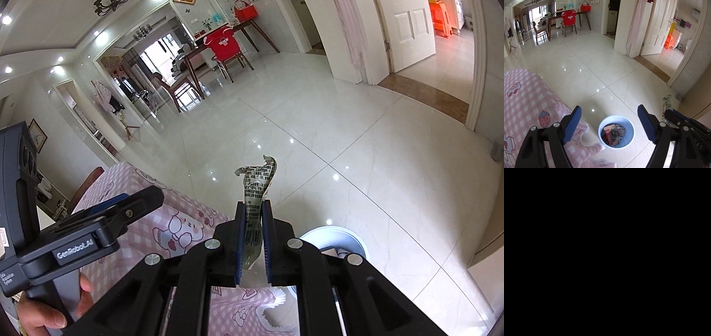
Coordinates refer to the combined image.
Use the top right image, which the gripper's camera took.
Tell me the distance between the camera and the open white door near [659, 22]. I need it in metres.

Approximately 1.17 metres.

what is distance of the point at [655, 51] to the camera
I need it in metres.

Approximately 1.76 metres.

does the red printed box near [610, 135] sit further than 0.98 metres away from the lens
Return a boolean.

False

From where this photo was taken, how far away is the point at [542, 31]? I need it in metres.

Approximately 1.97 metres.

